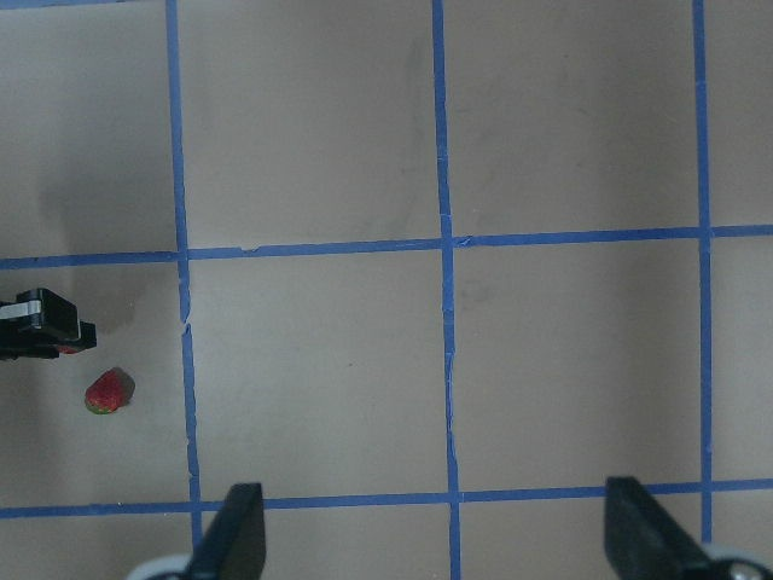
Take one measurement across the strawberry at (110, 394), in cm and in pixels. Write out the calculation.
Physical size ≈ 3.1 cm
Edges: (96, 380), (121, 405)
Size in pixels = √((121 − 96)² + (405 − 380)²) = 35 px
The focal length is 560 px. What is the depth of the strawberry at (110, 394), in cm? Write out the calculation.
Depth = focal length × physical size / size in pixels = 560 × 3.1 / 35 = 49.6 cm
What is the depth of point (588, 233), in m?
0.515
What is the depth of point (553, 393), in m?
0.523
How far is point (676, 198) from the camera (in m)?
0.512
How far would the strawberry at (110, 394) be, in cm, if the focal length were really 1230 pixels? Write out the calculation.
Depth = focal length × physical size / size in pixels = 1230 × 3.1 / 35 = 108.9 cm
